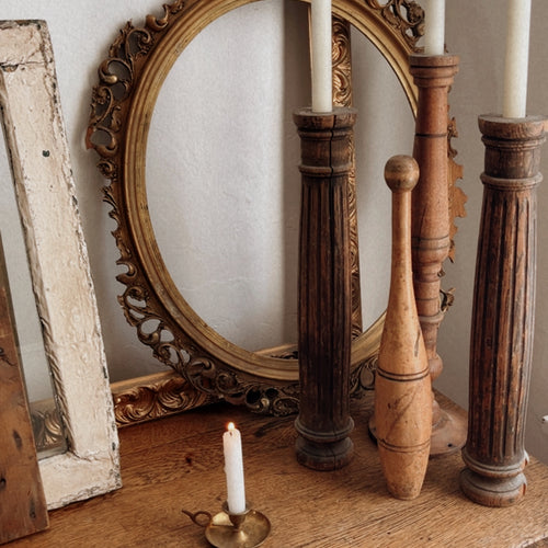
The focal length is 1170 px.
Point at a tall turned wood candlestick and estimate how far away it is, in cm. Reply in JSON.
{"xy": [433, 223], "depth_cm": 153.0}
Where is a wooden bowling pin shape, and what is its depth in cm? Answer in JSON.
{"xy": [401, 356], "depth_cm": 143.4}
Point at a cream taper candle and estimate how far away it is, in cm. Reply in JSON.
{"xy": [233, 469], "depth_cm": 141.4}
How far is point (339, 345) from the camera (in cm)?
153.1
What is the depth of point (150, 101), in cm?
157.1
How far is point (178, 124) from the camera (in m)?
1.617
